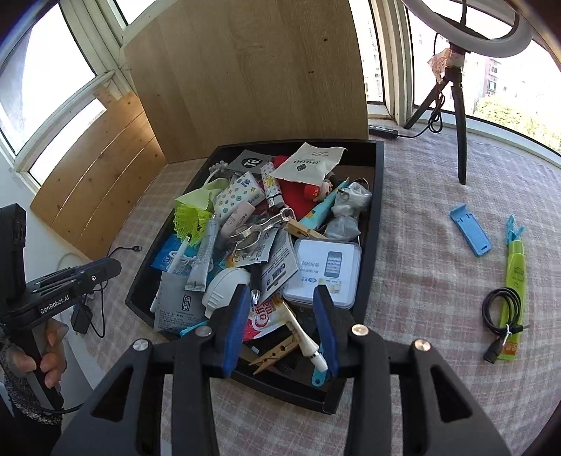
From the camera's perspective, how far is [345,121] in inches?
12.34

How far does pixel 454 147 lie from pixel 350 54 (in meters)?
0.262

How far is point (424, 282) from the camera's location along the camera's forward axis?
8.04 inches

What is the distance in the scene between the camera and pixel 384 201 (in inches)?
11.03

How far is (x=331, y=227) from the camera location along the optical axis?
0.803 ft

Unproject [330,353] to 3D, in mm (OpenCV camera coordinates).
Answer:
(19, 46, 73)

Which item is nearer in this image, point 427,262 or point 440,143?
point 427,262

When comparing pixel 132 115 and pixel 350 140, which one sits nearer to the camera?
pixel 350 140

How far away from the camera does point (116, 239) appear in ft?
1.468

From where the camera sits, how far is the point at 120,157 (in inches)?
17.54

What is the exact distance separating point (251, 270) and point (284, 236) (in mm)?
51

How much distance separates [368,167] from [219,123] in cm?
31.5

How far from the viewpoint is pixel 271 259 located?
0.745 ft

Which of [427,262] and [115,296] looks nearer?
[427,262]

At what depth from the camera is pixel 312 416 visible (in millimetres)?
163

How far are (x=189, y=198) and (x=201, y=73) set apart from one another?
0.275 meters

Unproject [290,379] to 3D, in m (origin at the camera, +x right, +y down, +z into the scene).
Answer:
(0.010, 0.154, 0.191)
